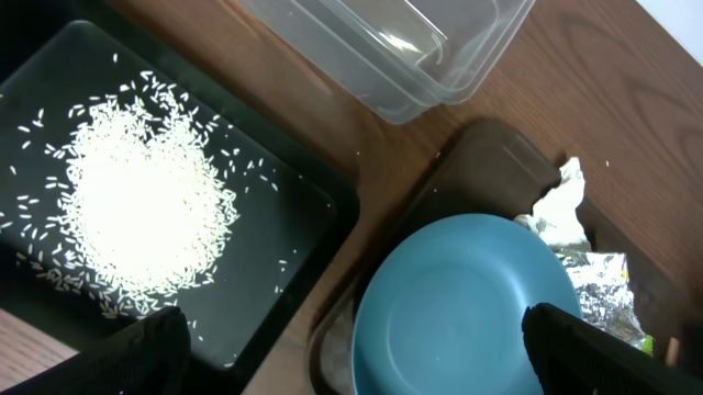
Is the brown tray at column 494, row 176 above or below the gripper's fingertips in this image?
above
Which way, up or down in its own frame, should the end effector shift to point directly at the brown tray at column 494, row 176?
down
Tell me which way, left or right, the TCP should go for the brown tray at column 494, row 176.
right
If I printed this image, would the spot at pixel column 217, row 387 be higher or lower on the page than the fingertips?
lower
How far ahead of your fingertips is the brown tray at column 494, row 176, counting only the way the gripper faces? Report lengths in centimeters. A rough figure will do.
25
